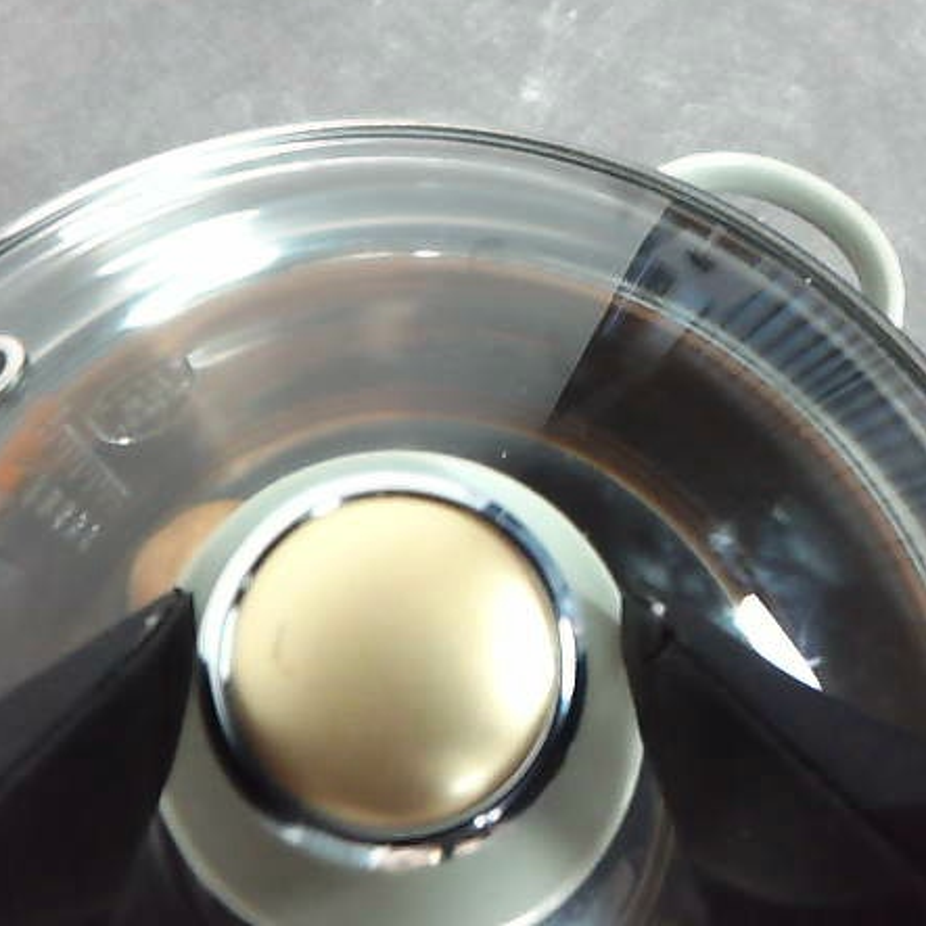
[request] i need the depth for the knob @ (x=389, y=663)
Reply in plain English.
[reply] The estimated depth of the knob @ (x=389, y=663) from the camera is 11.9 cm.
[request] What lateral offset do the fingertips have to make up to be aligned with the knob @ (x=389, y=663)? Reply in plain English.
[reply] Laterally, the knob @ (x=389, y=663) lies away from the gripper tips by 0.2 cm left.
